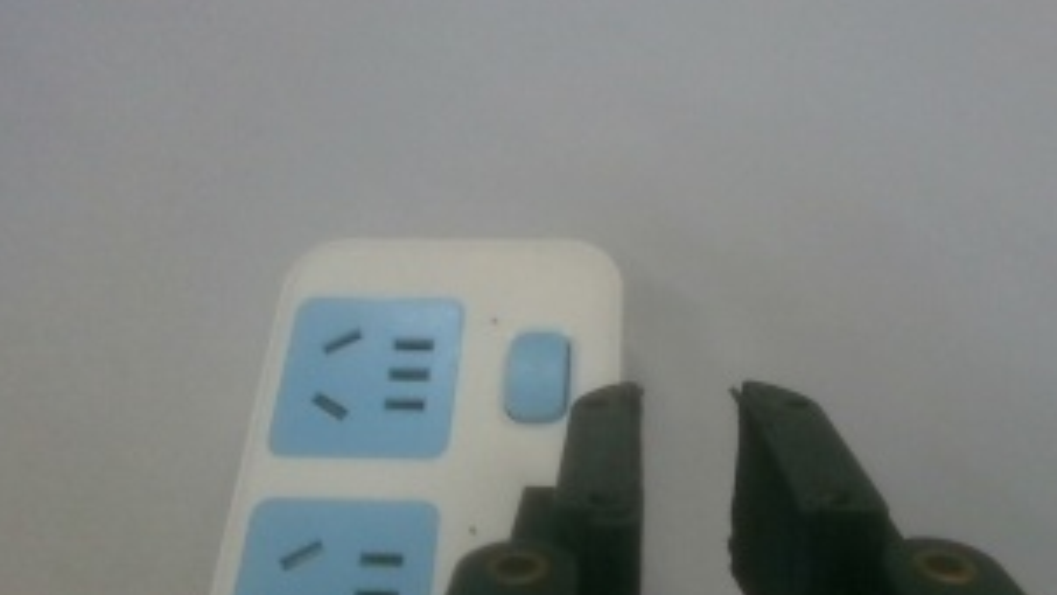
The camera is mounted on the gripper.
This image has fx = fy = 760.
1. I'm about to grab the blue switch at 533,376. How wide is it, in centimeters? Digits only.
1.2
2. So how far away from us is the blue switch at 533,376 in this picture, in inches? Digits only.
5.4
